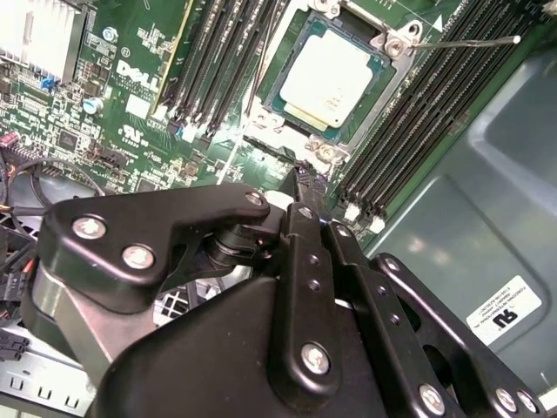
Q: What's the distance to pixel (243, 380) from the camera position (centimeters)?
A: 6.0 cm
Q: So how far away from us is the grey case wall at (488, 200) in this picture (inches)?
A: 6.8 in
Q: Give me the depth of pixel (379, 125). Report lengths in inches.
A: 8.4 in
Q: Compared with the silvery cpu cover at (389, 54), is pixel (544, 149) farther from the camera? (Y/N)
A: N
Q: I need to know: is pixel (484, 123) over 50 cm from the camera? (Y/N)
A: N
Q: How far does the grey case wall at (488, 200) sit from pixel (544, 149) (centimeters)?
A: 3.3 cm
